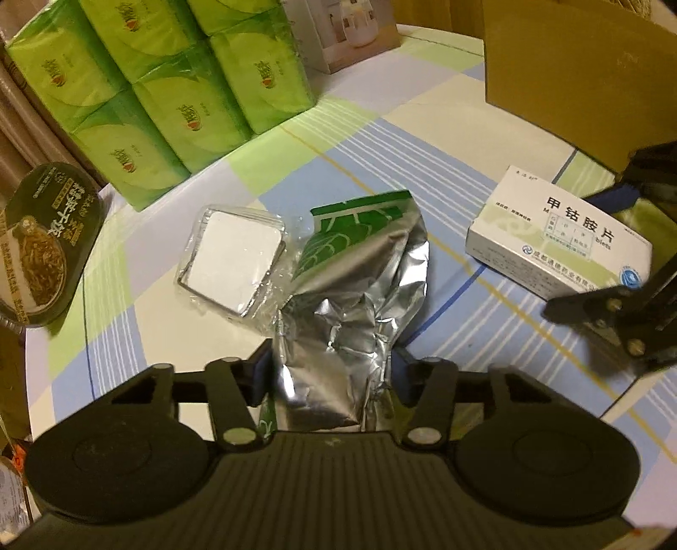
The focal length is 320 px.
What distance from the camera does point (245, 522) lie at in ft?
0.121

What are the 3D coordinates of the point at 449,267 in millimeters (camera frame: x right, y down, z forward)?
(71, -1, 182)

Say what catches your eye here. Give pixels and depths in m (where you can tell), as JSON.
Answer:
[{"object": "checked tablecloth", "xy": [423, 140], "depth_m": 0.251}, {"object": "dark oval noodle bowl", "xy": [42, 250]}, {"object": "crumpled silver foil pouch", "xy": [351, 305], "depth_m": 0.125}, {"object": "yellow-brown cardboard container", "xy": [593, 76]}]

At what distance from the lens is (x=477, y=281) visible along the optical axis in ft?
0.567

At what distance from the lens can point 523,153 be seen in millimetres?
216

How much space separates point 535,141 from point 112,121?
15.47 inches

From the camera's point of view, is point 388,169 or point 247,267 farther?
point 388,169

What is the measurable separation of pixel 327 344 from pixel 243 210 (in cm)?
11.6

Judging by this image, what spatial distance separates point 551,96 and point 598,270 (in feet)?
0.554

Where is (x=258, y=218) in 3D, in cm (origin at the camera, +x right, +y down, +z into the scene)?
(-4.6, -3.2, 19.0)

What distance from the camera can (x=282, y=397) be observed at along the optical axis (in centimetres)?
11.2

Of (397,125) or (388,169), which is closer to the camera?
(388,169)

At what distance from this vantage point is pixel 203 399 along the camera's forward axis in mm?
91

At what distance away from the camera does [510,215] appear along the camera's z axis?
0.526 feet

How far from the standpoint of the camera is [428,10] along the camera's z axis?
0.528m

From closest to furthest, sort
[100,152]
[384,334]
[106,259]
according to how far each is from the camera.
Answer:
[384,334], [100,152], [106,259]

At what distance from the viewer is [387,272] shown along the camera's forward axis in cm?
13.1

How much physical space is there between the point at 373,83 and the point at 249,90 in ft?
0.487
